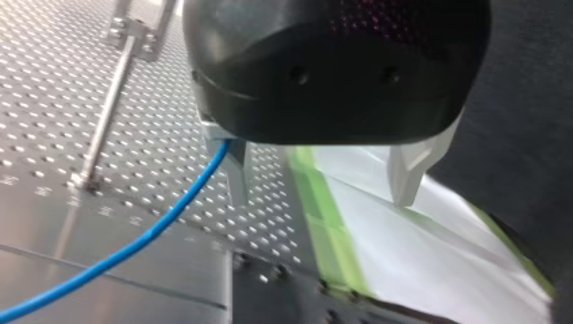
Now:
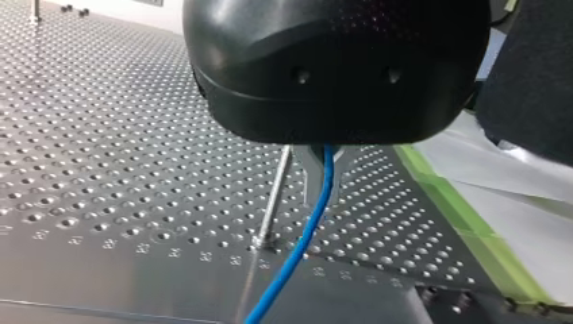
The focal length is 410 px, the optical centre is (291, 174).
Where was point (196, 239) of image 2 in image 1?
[7, 163]
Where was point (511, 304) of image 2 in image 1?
[323, 286]
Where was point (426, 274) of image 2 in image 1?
[253, 246]
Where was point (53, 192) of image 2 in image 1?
out of view
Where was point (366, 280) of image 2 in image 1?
[184, 237]
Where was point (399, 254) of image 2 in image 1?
[235, 223]
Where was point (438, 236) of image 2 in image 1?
[285, 218]
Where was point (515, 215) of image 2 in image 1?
[375, 217]
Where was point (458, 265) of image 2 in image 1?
[292, 245]
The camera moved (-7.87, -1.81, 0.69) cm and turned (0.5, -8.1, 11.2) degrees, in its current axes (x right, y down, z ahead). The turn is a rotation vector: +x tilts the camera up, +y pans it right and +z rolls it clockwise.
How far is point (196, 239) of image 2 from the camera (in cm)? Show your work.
In image 1: (7, 163)
Lens distortion: small
With the camera's turn undone = (7, 163) rotated by (-0.5, 8.1, -11.2) degrees = (88, 213)
Parallax in x = 88 - 196 = -108 px
Pixels from centre = 88 - 291 = -203 px
Depth = (focal length * move right - pixels from centre * move ahead) / parallax = (410 * (-7.87) - (-203) * 0.69) / (-108) = (-3226.7 - (-140.07)) / (-108) = -3086.63 / (-108) = 28.6 cm
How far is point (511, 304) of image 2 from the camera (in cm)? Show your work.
In image 1: (323, 286)
Lens distortion: small
With the camera's turn undone = (323, 286) rotated by (-0.5, 8.1, -11.2) degrees = (404, 278)
Parallax in x = 404 - 511 = -107 px
Pixels from centre = 404 - 291 = 113 px
Depth = (focal length * move right - pixels from centre * move ahead) / parallax = (410 * (-7.87) - 113 * 0.69) / (-107) = (-3226.7 - 77.97) / (-107) = -3304.67 / (-107) = 30.9 cm
